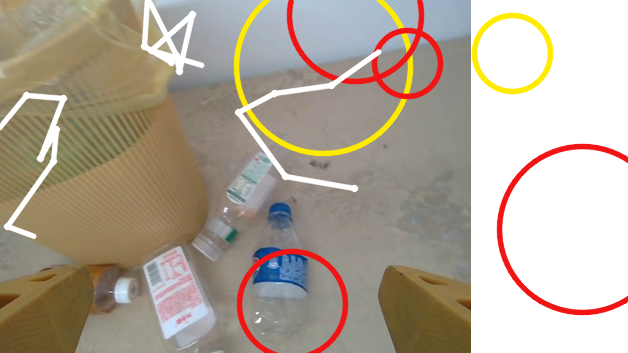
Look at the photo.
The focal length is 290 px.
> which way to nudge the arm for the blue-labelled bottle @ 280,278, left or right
Right
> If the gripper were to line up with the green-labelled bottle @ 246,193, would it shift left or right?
Right
